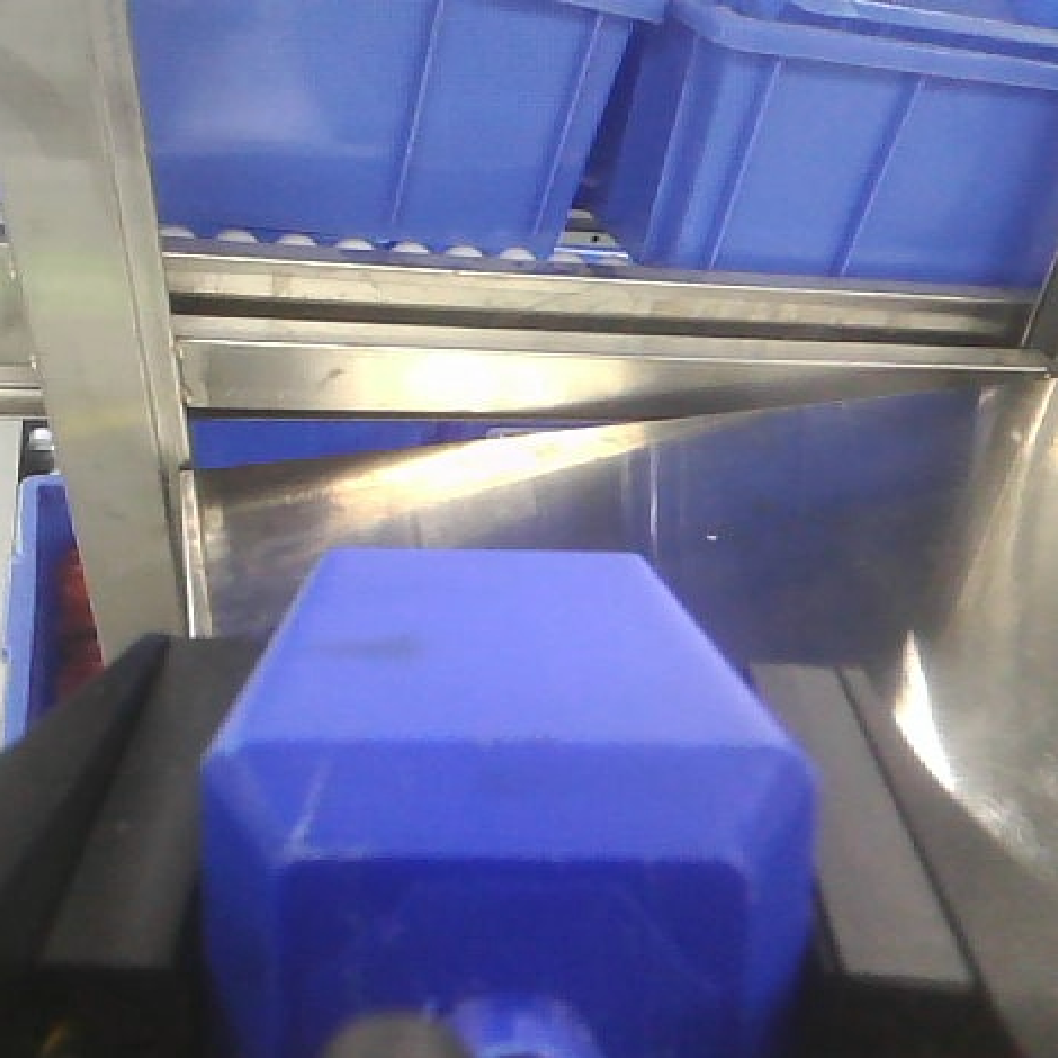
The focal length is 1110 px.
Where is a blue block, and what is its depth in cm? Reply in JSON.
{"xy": [507, 811], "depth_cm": 7.2}
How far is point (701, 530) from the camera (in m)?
0.568
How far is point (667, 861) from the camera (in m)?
0.069
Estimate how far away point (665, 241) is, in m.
0.692
